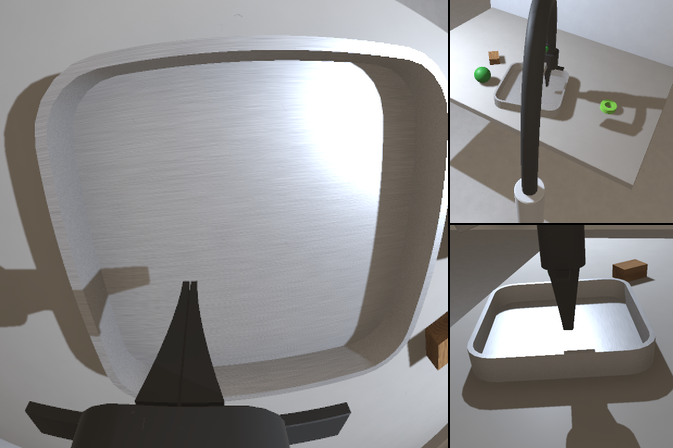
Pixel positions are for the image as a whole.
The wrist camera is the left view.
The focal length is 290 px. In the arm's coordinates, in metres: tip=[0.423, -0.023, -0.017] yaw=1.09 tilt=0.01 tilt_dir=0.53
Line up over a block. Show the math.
Block: pixel (446, 337)
Spot straight below the gripper: (191, 266)
Gap right in the image ≈ 0.268 m
Gap up in the image ≈ -0.106 m
Image right, in the arm's axes = (cos(yaw), sin(yaw)) = (cos(1.09), sin(1.09)) = (0.462, 0.887)
Image up, in the arm's axes = (-sin(yaw), cos(yaw)) = (-0.887, 0.462)
Move = gap right × image right + gap up × image up = 0.268 × (0.462, 0.887) + (-0.106) × (-0.887, 0.462) = (0.218, 0.189) m
Target = tip + move = (0.423, -0.023) + (0.218, 0.189) = (0.641, 0.166) m
Length of the move = √(0.218² + 0.189²) = 0.289 m
Lined up before the move (within 0.02 m)? 0.289 ≥ 0.02, so no
